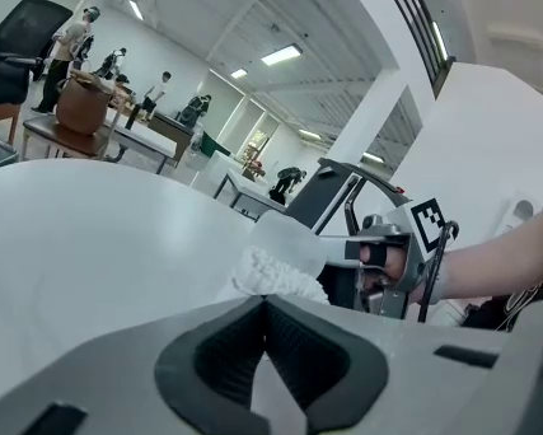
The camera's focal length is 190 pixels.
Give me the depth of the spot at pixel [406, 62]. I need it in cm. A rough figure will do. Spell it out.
one hundred forty-seven centimetres

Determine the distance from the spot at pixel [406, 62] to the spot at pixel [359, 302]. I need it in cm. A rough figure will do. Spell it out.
two hundred fifty-six centimetres

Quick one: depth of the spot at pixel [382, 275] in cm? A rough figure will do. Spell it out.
twenty centimetres

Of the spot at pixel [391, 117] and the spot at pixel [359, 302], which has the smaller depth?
the spot at pixel [359, 302]

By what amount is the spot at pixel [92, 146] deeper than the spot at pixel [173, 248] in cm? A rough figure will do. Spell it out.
forty-five centimetres

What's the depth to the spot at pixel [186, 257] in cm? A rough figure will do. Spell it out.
twenty-one centimetres

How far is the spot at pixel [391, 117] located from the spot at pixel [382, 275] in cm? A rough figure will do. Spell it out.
three hundred eighty centimetres

